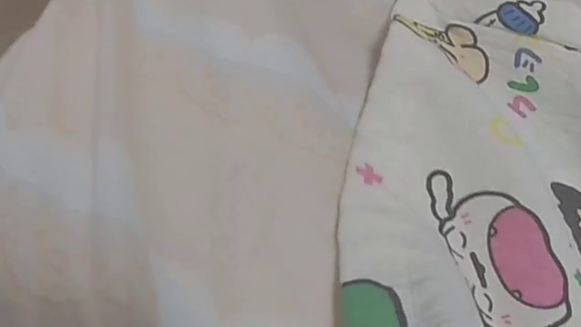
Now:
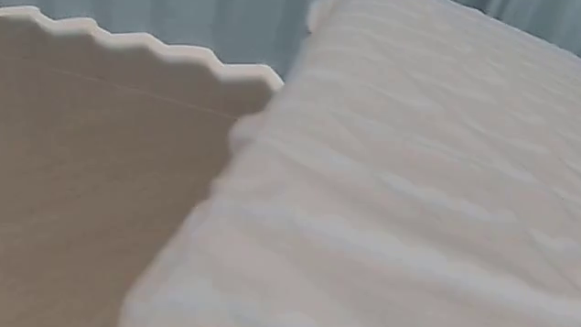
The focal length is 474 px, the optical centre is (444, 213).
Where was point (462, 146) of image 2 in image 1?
out of view
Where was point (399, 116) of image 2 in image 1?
out of view
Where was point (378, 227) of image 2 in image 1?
out of view
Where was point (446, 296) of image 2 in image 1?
out of view
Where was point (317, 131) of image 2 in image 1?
out of view
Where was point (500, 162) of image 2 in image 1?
out of view
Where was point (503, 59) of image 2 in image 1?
out of view
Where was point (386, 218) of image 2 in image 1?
out of view
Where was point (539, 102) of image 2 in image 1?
out of view
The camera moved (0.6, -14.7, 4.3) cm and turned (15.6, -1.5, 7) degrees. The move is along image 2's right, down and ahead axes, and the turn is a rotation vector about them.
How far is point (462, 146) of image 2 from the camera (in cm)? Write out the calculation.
Same point in image 1: out of view, so can't triangulate
Depth: about 42.5 cm
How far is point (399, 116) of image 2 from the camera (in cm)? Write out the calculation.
Same point in image 1: out of view, so can't triangulate
Depth: about 42.7 cm
